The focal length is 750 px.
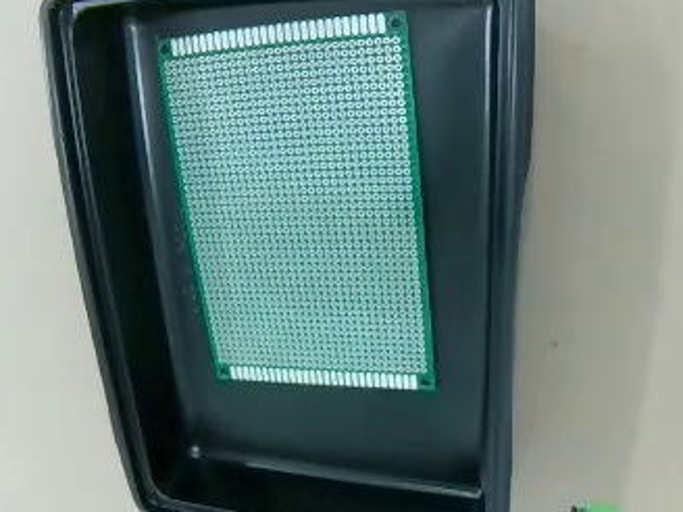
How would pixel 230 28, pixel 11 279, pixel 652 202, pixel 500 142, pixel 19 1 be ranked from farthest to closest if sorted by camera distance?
pixel 11 279 > pixel 19 1 > pixel 230 28 > pixel 652 202 > pixel 500 142

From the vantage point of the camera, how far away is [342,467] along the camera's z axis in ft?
0.868

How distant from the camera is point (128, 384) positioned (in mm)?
249

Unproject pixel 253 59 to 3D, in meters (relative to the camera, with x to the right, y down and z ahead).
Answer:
(-0.027, -0.059, 0.222)

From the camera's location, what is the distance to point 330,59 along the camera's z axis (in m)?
0.214

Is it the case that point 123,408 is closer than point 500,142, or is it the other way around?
point 500,142

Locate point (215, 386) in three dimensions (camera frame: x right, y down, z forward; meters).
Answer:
(-0.046, 0.047, 0.269)

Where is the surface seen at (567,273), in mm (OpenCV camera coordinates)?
(66, 4, 215)

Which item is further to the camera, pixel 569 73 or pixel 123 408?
pixel 123 408

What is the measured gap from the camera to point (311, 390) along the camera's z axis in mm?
256

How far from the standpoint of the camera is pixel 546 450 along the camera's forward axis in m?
0.238

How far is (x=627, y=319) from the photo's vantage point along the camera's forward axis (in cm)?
21.4

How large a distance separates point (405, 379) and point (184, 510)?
0.098 m

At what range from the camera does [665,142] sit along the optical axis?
19.4 centimetres

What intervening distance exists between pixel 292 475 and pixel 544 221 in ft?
0.433

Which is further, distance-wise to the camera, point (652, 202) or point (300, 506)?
point (300, 506)

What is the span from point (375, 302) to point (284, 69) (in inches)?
3.04

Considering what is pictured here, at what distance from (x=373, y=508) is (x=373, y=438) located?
0.025 meters

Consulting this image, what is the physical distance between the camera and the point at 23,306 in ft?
0.948

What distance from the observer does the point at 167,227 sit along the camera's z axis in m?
0.251

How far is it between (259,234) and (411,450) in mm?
90

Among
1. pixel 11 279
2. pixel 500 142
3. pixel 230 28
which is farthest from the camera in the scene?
pixel 11 279
